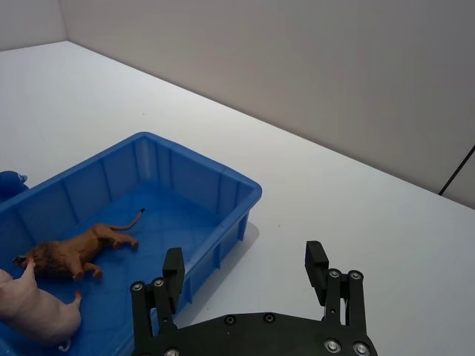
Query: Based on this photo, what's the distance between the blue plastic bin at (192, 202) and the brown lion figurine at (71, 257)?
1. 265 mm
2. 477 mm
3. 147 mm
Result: 3
